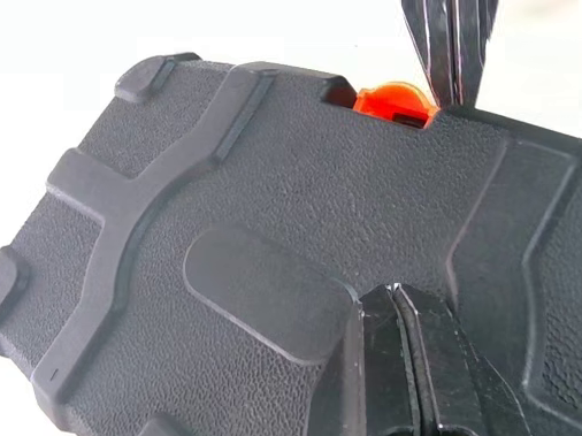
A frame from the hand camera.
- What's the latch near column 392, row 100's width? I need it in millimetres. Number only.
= 11
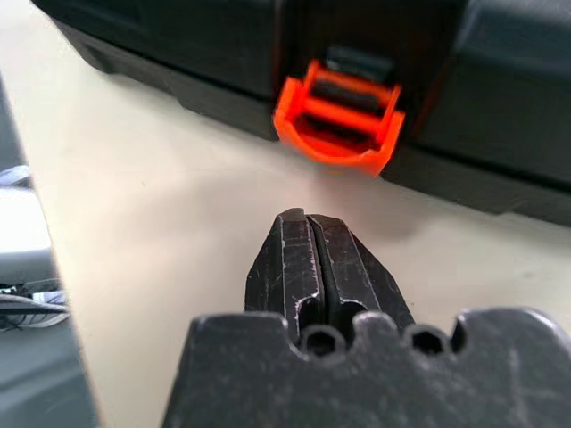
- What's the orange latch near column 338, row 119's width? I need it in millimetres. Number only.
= 30
